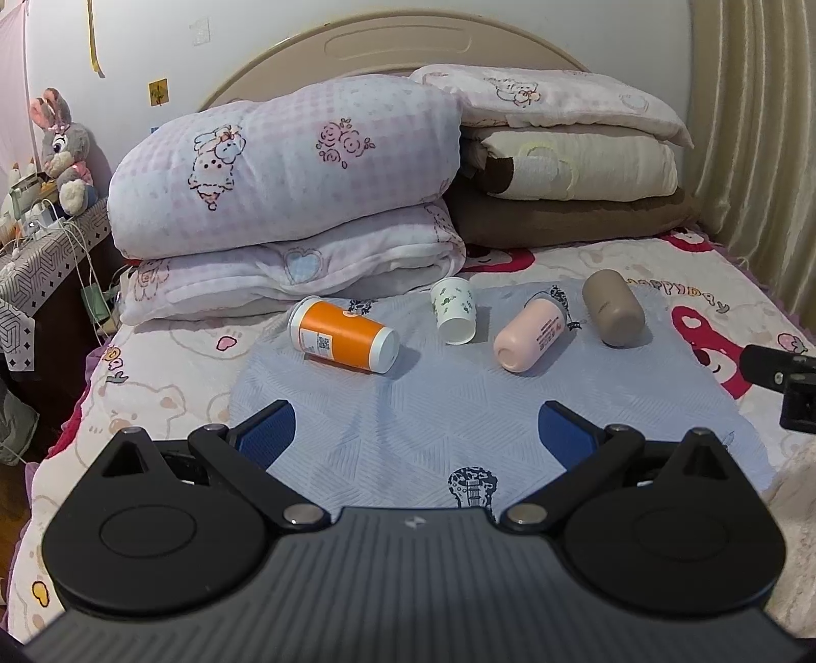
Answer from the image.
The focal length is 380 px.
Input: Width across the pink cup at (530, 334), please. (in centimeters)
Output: 5.9 centimeters
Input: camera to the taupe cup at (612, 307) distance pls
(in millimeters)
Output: 469 millimeters
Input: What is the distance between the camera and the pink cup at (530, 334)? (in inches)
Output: 17.8 inches
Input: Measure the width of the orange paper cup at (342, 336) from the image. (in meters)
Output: 0.069 meters
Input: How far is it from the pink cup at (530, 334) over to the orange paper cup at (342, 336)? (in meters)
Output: 0.233 meters
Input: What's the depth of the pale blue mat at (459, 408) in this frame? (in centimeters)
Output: 43.7 centimeters
